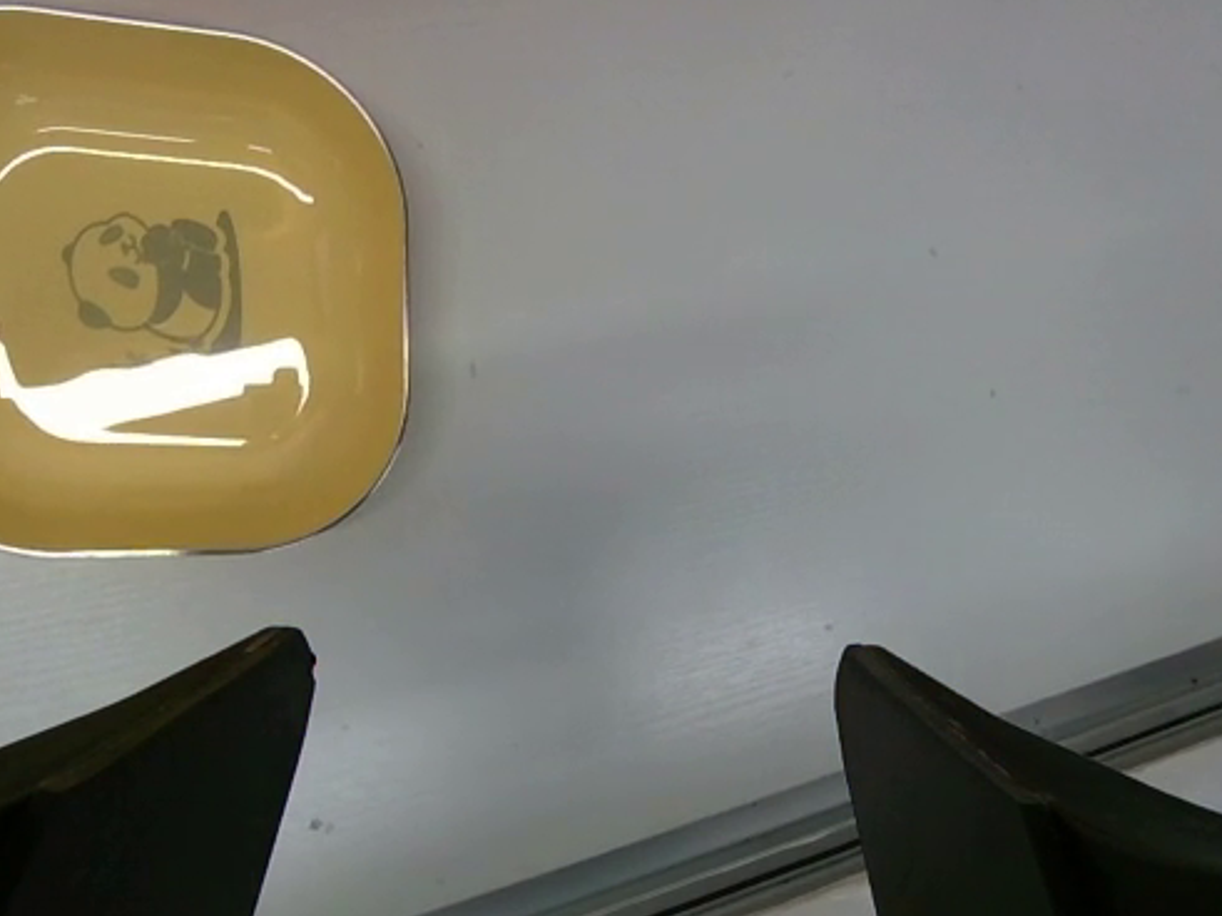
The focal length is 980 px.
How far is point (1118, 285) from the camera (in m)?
0.40
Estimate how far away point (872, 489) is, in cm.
37.9
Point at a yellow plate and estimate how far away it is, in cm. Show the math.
Location: (118, 232)
Endpoints: (118, 21), (118, 551)
Apparent size = 551 − 21 = 530 px
True size ≈ 14.2 cm
Depth = focal length × true size / apparent size = 980 × 14.2 / 530 = 26.3 cm
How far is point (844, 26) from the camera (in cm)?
35.0
